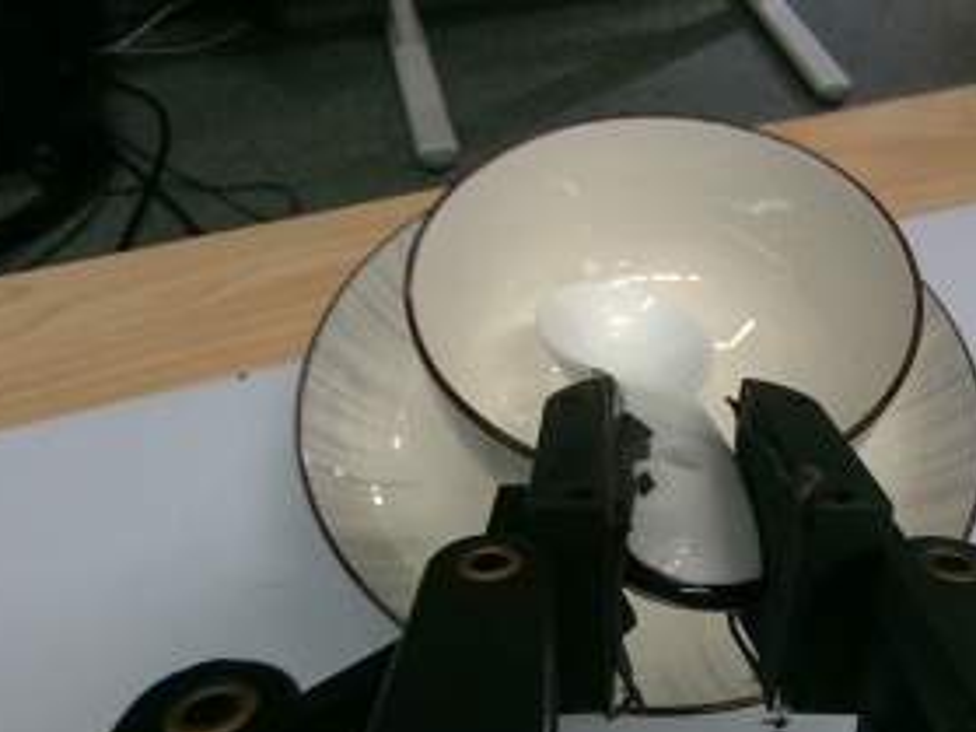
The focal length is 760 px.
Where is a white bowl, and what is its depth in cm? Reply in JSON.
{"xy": [690, 208], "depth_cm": 20.8}
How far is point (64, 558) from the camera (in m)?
0.204
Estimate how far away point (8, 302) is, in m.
0.284
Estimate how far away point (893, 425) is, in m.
0.209
